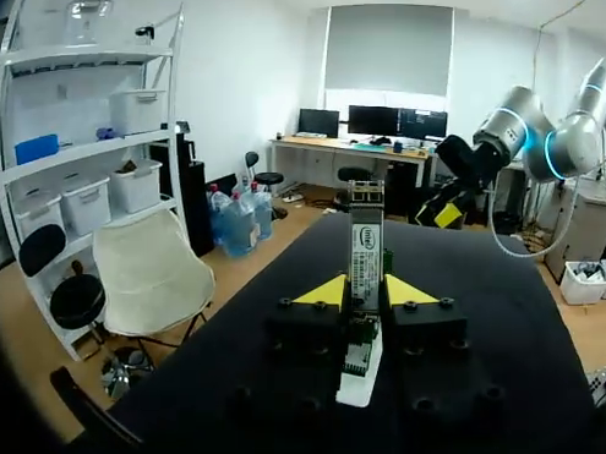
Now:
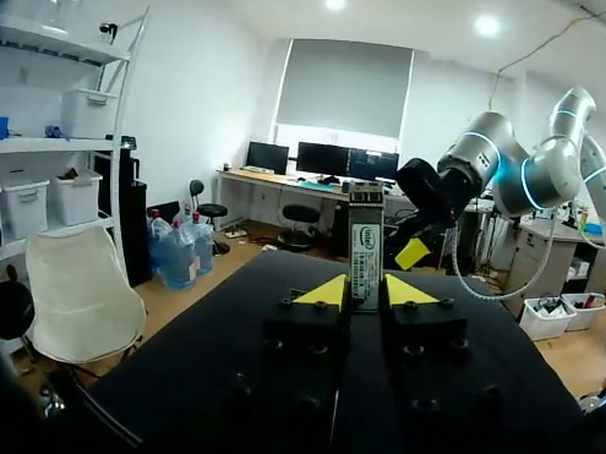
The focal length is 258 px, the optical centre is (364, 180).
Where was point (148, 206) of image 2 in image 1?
[207, 182]
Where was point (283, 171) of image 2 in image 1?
[335, 135]
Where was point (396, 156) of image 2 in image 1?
[444, 114]
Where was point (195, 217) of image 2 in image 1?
[253, 186]
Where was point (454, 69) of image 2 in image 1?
[496, 26]
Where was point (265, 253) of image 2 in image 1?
[326, 217]
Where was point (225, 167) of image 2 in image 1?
[278, 135]
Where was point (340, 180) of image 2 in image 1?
[392, 140]
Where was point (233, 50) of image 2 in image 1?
[272, 26]
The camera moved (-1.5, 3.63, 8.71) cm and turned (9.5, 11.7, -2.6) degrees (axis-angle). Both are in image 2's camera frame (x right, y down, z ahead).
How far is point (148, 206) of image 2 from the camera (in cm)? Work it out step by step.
Match in image 1: (207, 182)
Lens distortion: too large to triangulate
Depth: about 166.1 cm
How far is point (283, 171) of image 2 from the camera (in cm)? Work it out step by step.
Match in image 1: (335, 135)
Lens distortion: small
Corrected for the turn = (335, 135) rotated by (-9.5, -11.7, 2.6) degrees = (282, 175)
Parallax in y = 175 - 171 = 4 px, too small to triangulate
Depth: about 322.9 cm
